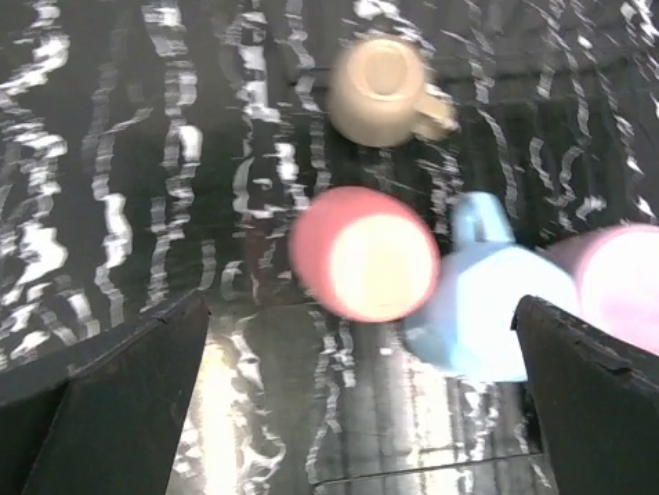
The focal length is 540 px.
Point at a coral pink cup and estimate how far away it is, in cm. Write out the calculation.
Location: (364, 255)
Edges: (319, 301), (409, 210)
Apparent size = sqrt((409 - 319)**2 + (301 - 210)**2) = 128 px
True size ~ 6.4 cm
Distance from the camera = focal length * true size / apparent size = 540 * 6.4 / 128 = 27.0 cm
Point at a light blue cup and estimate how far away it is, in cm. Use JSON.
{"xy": [459, 332], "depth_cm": 26.0}
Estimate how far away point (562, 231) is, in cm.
40.5
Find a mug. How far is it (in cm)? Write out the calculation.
Location: (383, 104)
Edges: (379, 34), (396, 143)
Apparent size = sqrt((396 - 379)**2 + (143 - 34)**2) = 110 px
True size ~ 7.2 cm
Distance from the camera = focal length * true size / apparent size = 540 * 7.2 / 110 = 35.3 cm
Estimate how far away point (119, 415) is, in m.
0.095
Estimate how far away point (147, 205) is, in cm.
38.8
